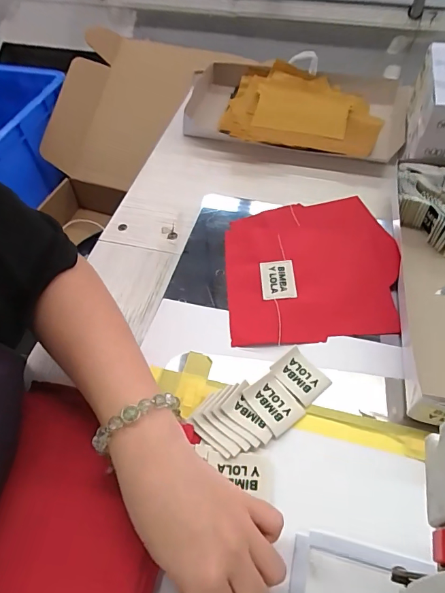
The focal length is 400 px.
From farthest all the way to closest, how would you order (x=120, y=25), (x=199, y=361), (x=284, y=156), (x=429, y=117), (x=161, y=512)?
(x=120, y=25)
(x=284, y=156)
(x=429, y=117)
(x=199, y=361)
(x=161, y=512)

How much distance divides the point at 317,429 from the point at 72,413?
0.671 feet

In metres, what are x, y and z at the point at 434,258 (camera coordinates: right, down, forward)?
(0.237, -0.043, 0.443)

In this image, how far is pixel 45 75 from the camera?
0.83 m

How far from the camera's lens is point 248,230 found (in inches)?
18.37

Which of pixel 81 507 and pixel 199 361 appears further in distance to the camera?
pixel 199 361

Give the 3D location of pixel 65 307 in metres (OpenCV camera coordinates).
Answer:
(-0.122, 0.008, 0.308)

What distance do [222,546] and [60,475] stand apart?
0.469ft

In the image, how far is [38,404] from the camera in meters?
0.34

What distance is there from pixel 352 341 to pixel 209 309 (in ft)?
0.47

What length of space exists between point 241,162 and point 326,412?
1.267 ft

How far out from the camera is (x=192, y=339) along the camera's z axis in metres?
0.39

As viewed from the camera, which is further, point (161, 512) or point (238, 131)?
point (238, 131)

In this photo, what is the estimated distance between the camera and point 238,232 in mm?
470

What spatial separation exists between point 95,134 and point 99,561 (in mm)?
921

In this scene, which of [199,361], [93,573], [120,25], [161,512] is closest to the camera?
[161,512]

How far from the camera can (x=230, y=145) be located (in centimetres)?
58.6

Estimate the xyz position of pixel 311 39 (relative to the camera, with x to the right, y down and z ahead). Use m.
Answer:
(0.211, -0.607, 0.936)

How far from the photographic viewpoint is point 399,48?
3.122ft

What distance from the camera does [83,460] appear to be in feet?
1.00

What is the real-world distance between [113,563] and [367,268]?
13.81 inches

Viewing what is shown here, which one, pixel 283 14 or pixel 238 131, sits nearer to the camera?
pixel 238 131

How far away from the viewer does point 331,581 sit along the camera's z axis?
0.27 meters
